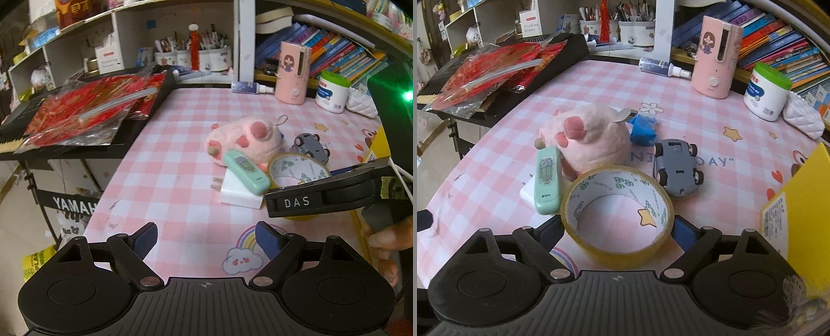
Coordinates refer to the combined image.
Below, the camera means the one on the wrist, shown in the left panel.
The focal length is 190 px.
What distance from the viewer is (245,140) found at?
24.4 cm

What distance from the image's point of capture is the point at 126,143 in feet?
1.125

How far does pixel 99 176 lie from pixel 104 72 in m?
0.623

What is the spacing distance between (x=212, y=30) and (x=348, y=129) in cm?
59.3

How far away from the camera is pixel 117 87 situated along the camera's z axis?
424mm

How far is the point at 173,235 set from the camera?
0.709 feet

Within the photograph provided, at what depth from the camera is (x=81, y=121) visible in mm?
314

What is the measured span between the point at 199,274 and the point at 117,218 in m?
0.131

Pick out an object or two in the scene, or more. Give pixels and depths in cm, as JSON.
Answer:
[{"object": "black keyboard stand", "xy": [75, 205], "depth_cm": 76.3}]

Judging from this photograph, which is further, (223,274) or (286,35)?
(286,35)

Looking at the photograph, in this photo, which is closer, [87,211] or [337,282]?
[337,282]

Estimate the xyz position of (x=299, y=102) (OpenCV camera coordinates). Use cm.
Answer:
(24.3, -20.2, 44.6)

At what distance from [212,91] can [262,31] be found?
0.246 metres

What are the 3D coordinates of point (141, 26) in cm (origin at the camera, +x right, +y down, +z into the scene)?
(-27.5, -62.9, 58.0)

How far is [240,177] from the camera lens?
0.224 m

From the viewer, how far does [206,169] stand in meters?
0.290

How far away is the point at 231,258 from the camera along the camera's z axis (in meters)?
0.195
